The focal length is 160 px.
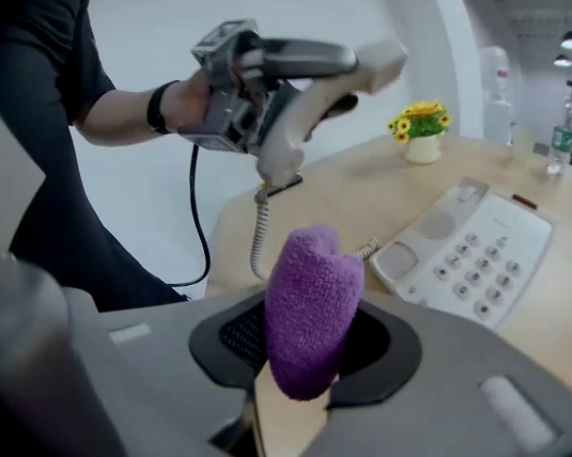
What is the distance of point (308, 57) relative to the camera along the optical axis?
86mm

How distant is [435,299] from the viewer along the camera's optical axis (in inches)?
4.61

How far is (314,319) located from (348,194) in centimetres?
35.9

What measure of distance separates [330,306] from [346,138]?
82.6cm

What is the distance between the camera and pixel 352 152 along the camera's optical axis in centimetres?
62.7

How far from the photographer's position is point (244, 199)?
0.643 m

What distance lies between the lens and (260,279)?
277mm

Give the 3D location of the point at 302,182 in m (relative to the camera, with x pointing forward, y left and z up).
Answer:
(0.557, -0.055, 0.165)

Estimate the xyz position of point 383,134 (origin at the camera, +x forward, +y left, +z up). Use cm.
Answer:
(70.1, -53.2, 52.0)

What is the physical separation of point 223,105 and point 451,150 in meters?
0.656

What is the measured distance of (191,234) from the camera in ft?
2.498

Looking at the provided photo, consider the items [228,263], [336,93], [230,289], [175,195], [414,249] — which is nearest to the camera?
[336,93]

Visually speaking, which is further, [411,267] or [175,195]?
[175,195]

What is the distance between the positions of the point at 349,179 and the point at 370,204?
0.155m

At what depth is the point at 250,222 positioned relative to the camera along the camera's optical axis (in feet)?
1.526

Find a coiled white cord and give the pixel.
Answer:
(257, 240)

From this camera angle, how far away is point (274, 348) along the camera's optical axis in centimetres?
8.1

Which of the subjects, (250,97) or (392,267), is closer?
(250,97)

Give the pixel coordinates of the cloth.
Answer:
(310, 306)
